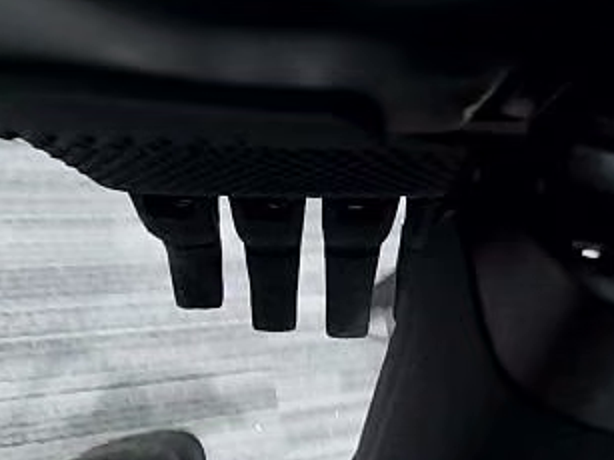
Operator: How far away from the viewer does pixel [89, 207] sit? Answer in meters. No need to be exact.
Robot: It's about 0.58 m away.
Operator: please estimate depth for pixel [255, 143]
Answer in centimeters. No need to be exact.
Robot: Estimated at 7 cm.
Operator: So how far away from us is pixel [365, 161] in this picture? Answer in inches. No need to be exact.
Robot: Looks like 3 in.
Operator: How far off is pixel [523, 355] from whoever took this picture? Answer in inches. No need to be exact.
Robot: About 2 in from the camera.
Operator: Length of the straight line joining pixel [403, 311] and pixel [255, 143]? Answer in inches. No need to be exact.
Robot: Approximately 1 in.
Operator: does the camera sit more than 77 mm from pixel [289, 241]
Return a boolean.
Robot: True
